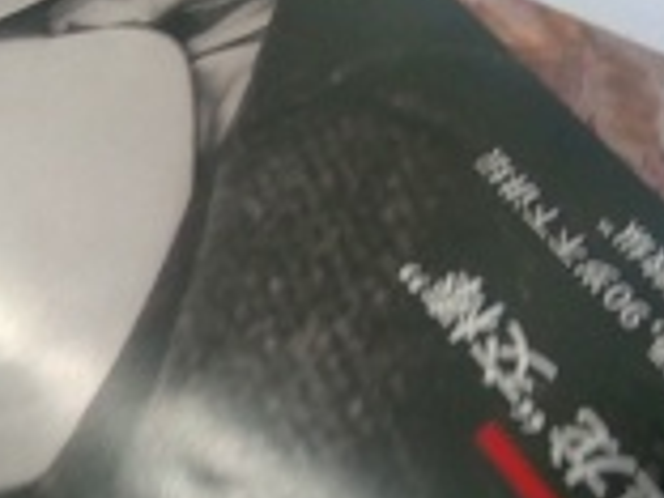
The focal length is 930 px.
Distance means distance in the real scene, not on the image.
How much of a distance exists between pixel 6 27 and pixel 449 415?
81 millimetres

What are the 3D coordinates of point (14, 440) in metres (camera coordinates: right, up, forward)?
(-0.035, -0.021, 0.097)

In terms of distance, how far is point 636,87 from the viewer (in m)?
0.139

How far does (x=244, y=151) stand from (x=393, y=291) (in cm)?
2.7

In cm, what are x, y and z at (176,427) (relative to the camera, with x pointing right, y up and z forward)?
(-1.7, -2.0, 9.9)

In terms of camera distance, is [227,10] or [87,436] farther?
[227,10]

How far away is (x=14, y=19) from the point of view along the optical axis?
12.9cm

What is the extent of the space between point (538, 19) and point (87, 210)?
0.244 ft

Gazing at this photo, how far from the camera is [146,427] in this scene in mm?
99

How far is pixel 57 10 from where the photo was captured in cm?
13.0

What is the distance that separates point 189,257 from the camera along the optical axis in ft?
0.364

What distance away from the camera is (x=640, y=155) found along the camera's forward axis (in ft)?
0.434

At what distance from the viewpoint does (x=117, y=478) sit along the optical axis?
3.77 inches

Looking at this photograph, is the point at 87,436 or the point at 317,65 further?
the point at 317,65

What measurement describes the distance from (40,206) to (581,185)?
0.067 m

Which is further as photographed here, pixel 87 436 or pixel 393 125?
pixel 393 125

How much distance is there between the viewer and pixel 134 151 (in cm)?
11.9

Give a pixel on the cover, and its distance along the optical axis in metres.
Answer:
[2, 253], 0.109 metres
